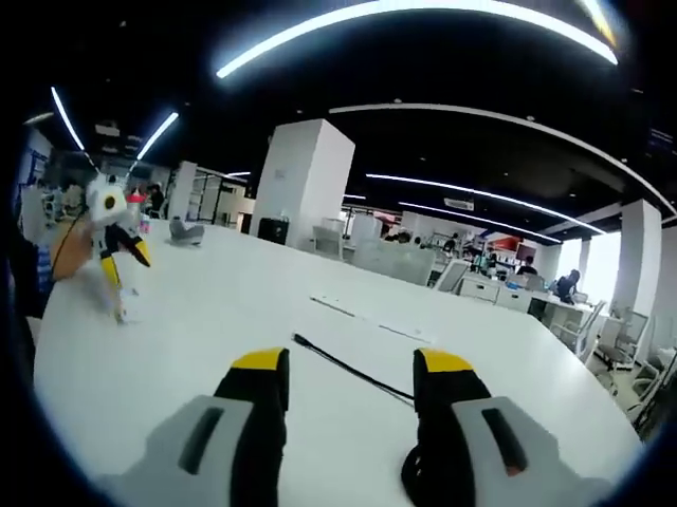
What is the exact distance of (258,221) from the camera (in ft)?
11.069

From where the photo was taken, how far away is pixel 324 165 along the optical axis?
320.1 cm

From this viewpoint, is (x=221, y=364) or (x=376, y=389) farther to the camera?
(x=376, y=389)

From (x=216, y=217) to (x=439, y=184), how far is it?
590.6 cm

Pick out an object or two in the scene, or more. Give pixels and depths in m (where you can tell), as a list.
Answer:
- cable [354,372]
- strip [358,314]: 0.481 m
- table [212,306]: 0.330 m

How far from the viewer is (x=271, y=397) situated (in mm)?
65

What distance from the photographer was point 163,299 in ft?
0.924

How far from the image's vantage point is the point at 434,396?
0.218 ft

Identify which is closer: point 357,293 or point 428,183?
point 357,293

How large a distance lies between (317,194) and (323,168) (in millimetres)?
423

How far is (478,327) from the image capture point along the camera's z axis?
1.703 ft

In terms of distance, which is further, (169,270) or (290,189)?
(290,189)

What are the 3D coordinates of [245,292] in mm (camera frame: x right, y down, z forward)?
(-232, 80, 450)

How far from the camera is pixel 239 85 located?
2173 mm

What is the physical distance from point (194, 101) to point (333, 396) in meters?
4.500

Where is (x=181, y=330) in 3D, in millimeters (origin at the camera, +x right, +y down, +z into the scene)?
(-232, 102, 228)

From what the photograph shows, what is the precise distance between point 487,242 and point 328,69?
193.00 inches

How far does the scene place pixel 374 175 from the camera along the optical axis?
5018 millimetres
